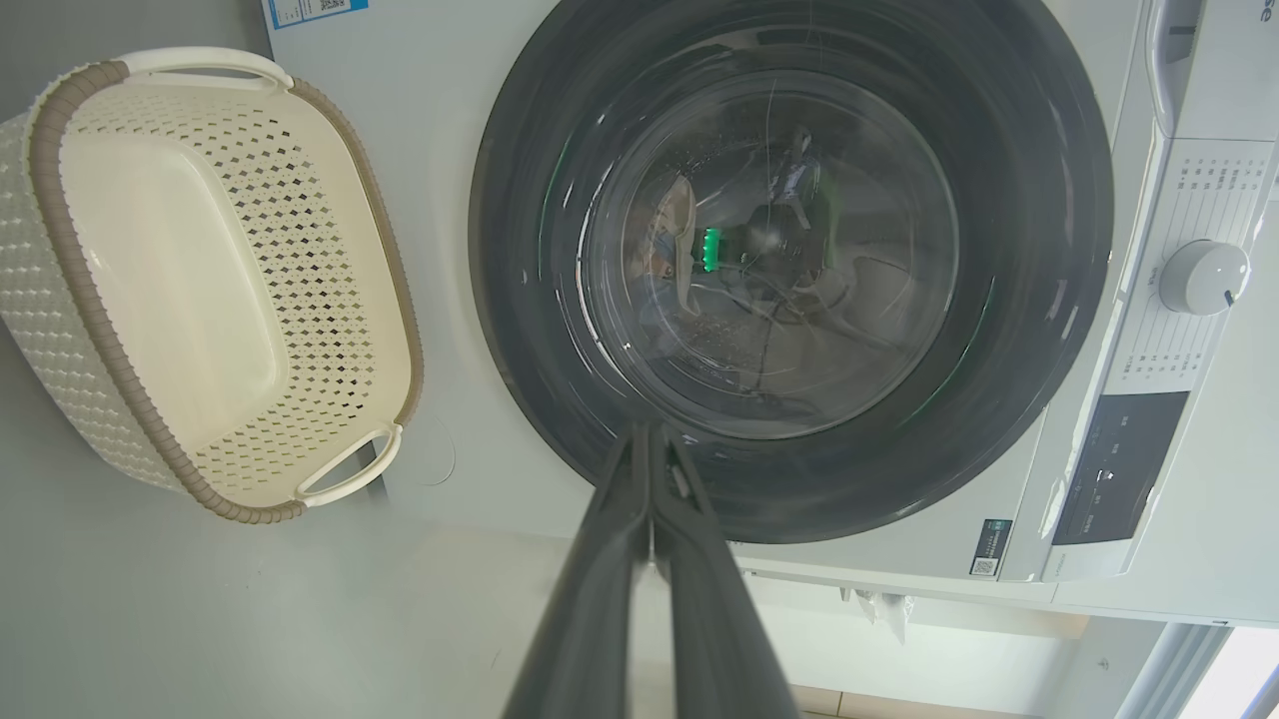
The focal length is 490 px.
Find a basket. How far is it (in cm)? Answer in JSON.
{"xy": [206, 311], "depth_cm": 36.6}
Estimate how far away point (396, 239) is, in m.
0.388
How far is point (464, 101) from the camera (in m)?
0.342
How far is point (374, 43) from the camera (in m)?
0.343
